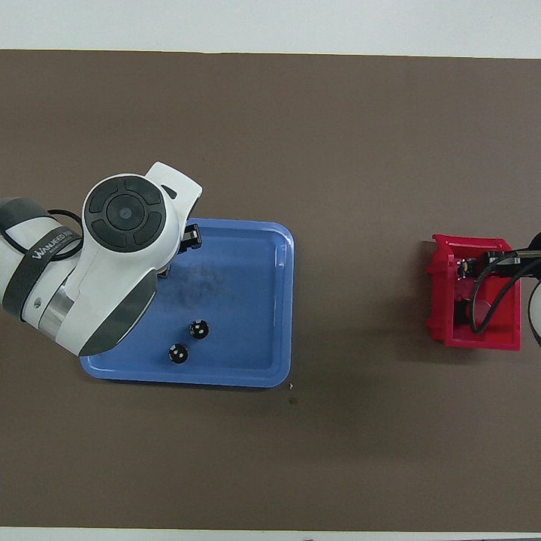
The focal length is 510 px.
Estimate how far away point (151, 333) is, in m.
0.844
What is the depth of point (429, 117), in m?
0.884
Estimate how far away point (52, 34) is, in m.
0.908
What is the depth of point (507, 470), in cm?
81.7
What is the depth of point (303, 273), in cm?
85.4
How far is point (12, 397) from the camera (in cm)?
83.8
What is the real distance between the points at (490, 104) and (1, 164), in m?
0.844
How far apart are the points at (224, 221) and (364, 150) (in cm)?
27.2
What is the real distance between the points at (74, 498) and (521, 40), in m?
1.087
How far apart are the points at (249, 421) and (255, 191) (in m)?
0.381
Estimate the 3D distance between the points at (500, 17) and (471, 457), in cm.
75.9
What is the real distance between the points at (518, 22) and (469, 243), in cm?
42.8
